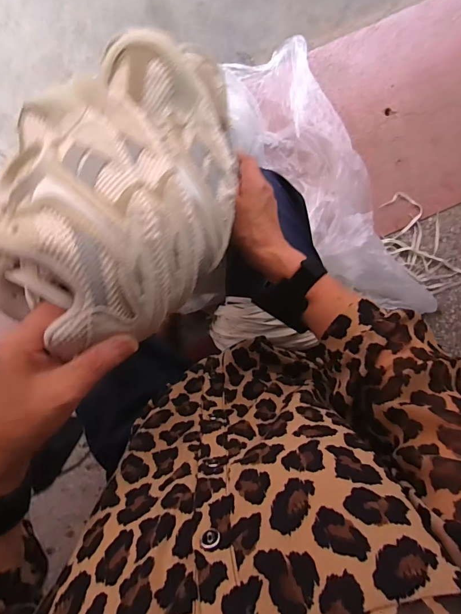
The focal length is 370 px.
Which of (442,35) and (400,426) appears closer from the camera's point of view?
(400,426)

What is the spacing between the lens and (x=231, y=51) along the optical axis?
92.3 cm

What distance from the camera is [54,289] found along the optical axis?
0.237m

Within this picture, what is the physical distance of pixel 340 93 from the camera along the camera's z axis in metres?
0.924

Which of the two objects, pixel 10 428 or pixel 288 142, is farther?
pixel 288 142

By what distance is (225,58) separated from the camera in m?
0.922

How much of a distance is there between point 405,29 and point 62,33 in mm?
865

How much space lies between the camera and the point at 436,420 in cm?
26.7

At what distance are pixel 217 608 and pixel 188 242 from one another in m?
0.217

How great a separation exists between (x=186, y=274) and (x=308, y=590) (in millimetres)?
206

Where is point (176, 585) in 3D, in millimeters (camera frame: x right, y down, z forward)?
(-31, 159, 211)

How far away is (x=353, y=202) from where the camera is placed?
0.861 meters

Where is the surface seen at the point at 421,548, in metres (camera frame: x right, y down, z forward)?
(0.097, 0.123, 0.188)

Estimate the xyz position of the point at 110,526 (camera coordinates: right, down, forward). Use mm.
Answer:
(-83, 152, 258)

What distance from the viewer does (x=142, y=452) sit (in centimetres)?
33.2

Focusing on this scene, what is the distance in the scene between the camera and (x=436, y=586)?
0.171 m

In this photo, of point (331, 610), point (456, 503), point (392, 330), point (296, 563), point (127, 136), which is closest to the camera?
point (331, 610)

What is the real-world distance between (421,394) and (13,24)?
4.134 ft

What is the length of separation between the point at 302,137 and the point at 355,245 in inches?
11.25

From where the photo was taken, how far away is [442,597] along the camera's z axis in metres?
0.167

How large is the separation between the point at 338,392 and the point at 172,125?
0.276 metres

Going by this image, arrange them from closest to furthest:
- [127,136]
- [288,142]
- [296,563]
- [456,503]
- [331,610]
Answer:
1. [331,610]
2. [296,563]
3. [456,503]
4. [127,136]
5. [288,142]

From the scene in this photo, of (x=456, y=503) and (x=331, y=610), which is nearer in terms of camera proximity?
(x=331, y=610)
